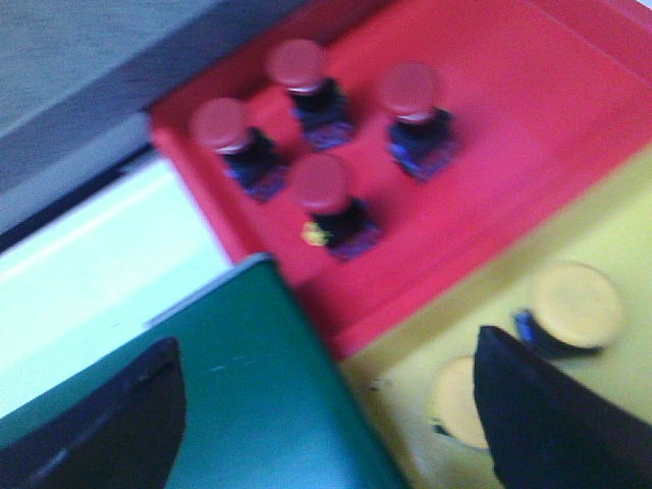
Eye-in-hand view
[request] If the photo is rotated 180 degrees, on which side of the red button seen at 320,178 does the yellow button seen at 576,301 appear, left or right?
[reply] left
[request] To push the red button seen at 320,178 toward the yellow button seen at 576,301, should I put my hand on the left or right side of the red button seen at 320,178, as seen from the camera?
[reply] left
